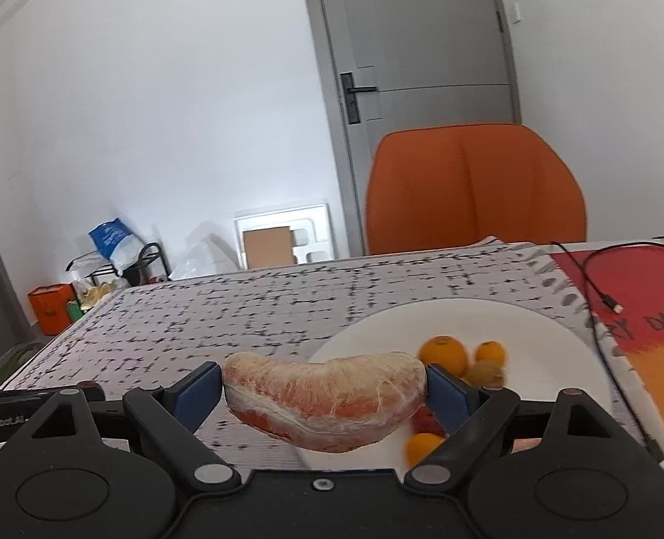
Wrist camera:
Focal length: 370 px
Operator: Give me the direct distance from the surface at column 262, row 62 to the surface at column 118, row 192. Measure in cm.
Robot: 103
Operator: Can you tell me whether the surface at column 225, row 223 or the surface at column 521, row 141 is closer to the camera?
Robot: surface at column 521, row 141
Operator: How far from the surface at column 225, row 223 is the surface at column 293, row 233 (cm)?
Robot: 35
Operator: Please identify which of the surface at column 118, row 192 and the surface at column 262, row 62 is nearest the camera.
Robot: surface at column 262, row 62
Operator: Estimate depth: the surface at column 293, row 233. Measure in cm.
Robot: 173
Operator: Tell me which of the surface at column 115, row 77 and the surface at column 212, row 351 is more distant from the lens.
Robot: surface at column 115, row 77
